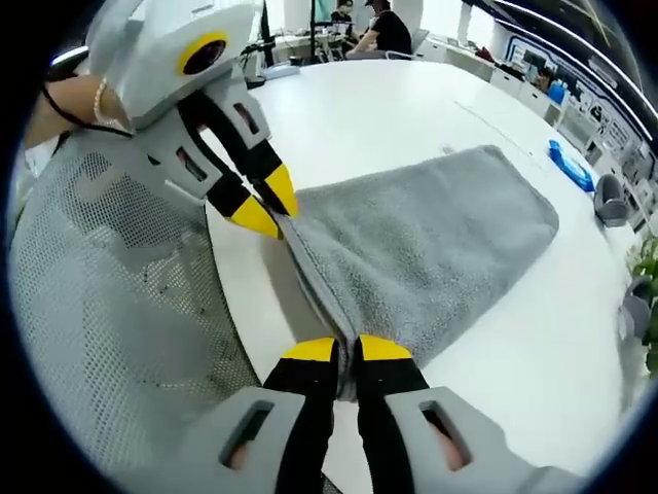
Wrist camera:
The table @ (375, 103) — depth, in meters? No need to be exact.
About 0.37 m.
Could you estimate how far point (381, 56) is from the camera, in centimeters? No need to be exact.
The depth is 146 cm.
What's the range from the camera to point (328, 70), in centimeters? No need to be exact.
Roughly 52 cm from the viewpoint.
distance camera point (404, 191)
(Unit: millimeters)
Point (404, 191) sits about 206 mm away.
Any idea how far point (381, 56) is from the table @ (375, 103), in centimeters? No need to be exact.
approx 184 cm
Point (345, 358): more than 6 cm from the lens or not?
yes
